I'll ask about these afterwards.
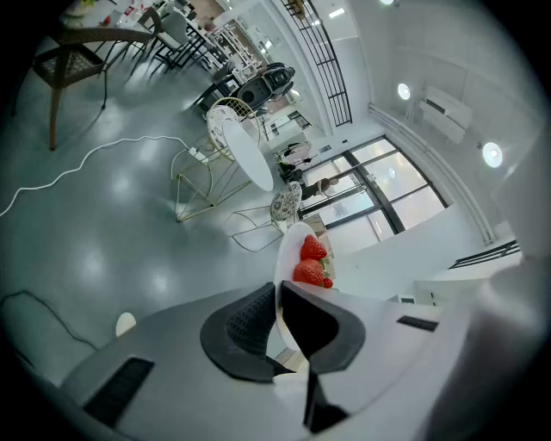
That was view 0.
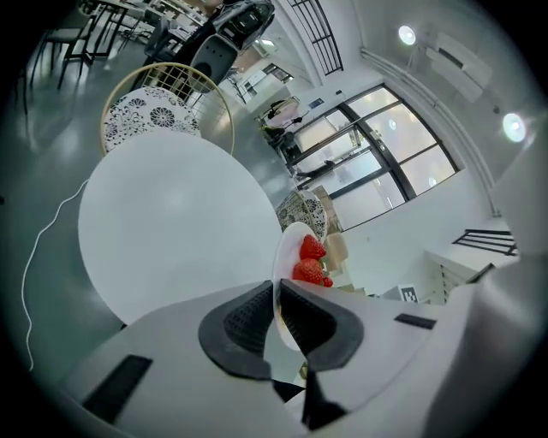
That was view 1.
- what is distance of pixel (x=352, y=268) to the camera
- 285 cm
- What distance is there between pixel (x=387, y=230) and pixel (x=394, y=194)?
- 103 cm
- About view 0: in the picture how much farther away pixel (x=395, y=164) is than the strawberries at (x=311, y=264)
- 335 cm
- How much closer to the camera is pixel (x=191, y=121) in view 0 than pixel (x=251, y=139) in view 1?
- 164 cm
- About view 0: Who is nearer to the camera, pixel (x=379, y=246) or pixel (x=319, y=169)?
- pixel (x=379, y=246)
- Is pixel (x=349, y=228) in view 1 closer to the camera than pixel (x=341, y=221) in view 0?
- yes
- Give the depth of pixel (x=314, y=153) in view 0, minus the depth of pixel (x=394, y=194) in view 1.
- 217 cm
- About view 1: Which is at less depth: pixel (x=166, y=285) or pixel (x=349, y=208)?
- pixel (x=166, y=285)
